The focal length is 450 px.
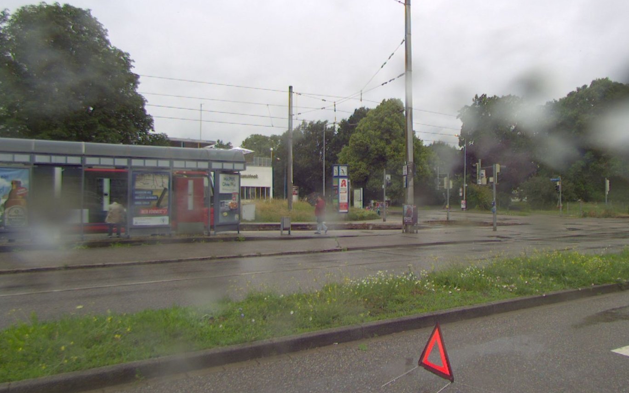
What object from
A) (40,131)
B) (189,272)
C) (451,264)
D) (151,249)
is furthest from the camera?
(40,131)

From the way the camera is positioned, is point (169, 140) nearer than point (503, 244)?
No

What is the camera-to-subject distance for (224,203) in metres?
17.0

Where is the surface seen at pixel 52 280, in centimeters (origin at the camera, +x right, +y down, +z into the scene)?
(-786, 243, 1427)

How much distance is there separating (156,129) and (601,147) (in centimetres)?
5442

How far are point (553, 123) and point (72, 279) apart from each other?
62864 millimetres

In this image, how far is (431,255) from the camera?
7.73 metres

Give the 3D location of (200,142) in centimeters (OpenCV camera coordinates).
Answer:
(-1363, -628, 5563)

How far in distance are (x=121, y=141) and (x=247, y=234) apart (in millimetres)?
34981

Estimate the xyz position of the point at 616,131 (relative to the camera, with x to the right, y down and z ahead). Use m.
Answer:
(38.46, -7.97, 55.12)

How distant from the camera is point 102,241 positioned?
47.9 ft

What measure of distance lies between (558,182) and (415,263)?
161 feet

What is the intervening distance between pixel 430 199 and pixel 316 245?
216ft

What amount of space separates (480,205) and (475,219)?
24.3 metres

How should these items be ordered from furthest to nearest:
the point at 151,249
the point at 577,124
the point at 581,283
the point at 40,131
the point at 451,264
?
the point at 577,124 → the point at 40,131 → the point at 151,249 → the point at 451,264 → the point at 581,283

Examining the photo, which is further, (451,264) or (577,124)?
(577,124)

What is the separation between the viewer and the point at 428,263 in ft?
24.6

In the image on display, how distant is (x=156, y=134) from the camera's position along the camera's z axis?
4684 centimetres

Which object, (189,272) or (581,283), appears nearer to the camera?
(581,283)

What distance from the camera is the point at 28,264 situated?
11.2 meters

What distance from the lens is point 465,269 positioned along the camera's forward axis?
268 inches

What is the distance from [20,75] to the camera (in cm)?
4085

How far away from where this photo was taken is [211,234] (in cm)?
1625
